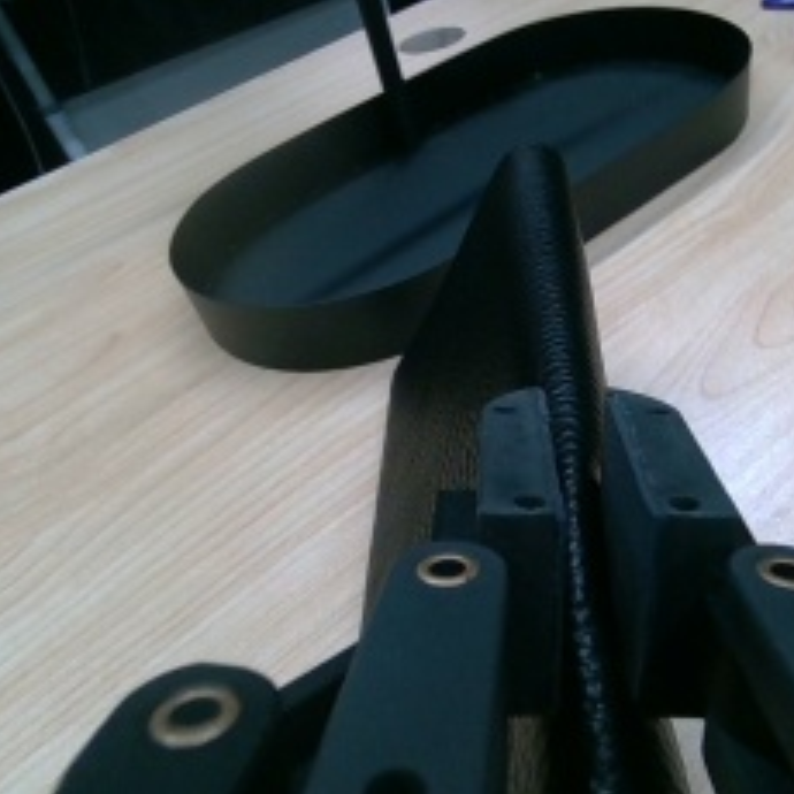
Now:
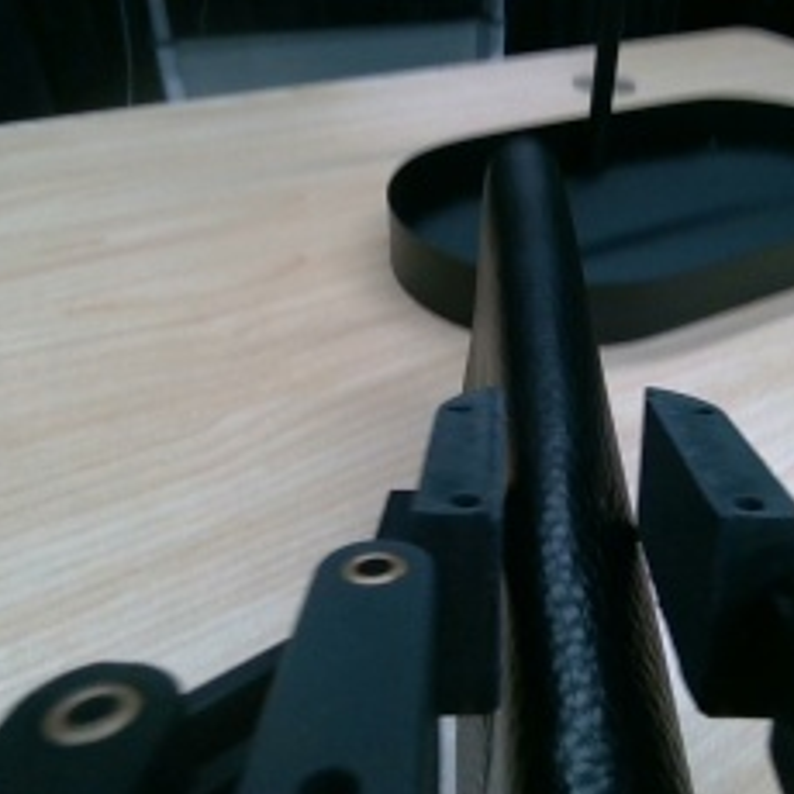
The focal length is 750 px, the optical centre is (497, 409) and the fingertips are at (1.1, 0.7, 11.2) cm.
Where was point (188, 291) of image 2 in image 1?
[3, 406]
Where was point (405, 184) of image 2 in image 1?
[203, 228]
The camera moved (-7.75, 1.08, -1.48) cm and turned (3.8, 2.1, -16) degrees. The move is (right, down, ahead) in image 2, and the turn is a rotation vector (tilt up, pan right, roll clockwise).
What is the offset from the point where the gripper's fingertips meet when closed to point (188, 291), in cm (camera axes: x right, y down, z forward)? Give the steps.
Same point in image 1: (3, 406)
Lens distortion: small
Without the rotation = (3, 406) rotated by (-3.8, -2.1, 16) degrees = (-21, 313)
Disparity in x = -21 − 188 = -209 px
Pixels from centre = -21 − 497 = -518 px
Depth = (focal length × move right − pixels from centre × move ahead) ÷ disparity = (750 × (-7.75) − (-518) × (-1.48)) ÷ (-209) = (-5812.5 − 766.64) ÷ (-209) = -6579.14 ÷ (-209) = 31.5 cm
Right of the camera = (x − centre x) × depth ÷ focal length = (188 − 497) × 31.5 ÷ 750 = -13.0 cm
Down from the camera = (y − centre y) × depth ÷ focal length = (291 − 409) × 31.5 ÷ 750 = -5.0 cm
Offset = (right, down, depth) − fingertips = (-13.0, -5.0, 31.5) − (1.1, 0.7, 11.2) = (-14.1, -5.7, 20.3) cm
Between the fingers? no
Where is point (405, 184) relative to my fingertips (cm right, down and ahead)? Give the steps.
Same point in image 1: (203, 228)
Lens distortion: small
Without the rotation = (203, 228) rotated by (-3.8, -2.1, 16) degrees = (231, 200)
Disparity in x = 231 − 405 = -174 px
Pixels from centre = 231 − 497 = -266 px
Depth = (focal length × move right − pixels from centre × move ahead) ÷ disparity = (750 × (-7.75) − (-266) × (-1.48)) ÷ (-174) = (-5812.5 − 393.68) ÷ (-174) = -6206.18 ÷ (-174) = 35.7 cm
Right of the camera = (x − centre x) × depth ÷ focal length = (405 − 497) × 35.7 ÷ 750 = -4.4 cm
Down from the camera = (y − centre y) × depth ÷ focal length = (184 − 409) × 35.7 ÷ 750 = -10.7 cm
Offset = (right, down, depth) − fingertips = (-4.4, -10.7, 35.7) − (1.1, 0.7, 11.2) = (-5.5, -11.4, 24.5) cm
Between the fingers? no
